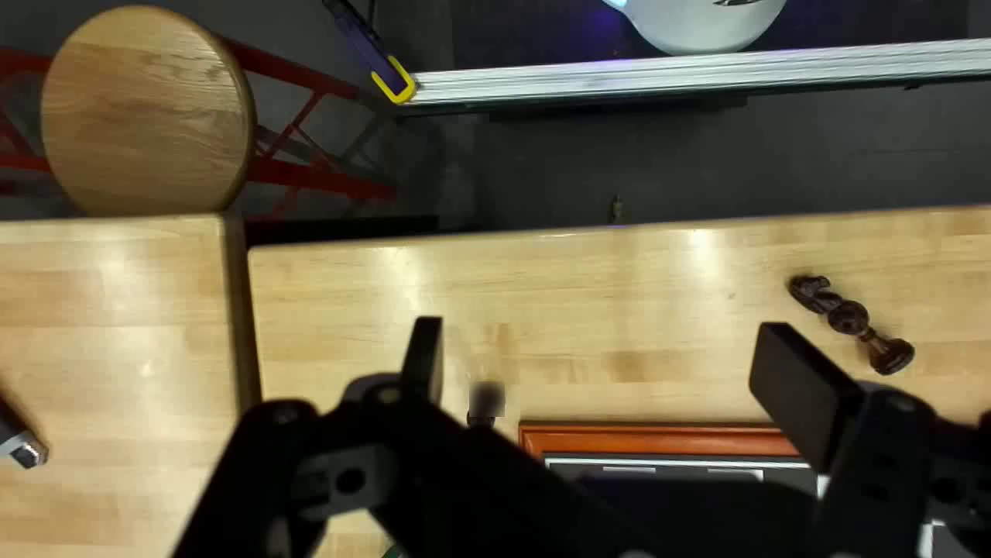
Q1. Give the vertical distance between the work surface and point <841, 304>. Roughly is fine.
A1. roughly 2 centimeters

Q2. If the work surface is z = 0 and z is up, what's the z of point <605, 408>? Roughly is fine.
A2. roughly 0 centimeters

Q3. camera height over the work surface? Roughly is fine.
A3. roughly 46 centimeters

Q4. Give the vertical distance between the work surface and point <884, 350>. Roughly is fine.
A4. roughly 2 centimeters

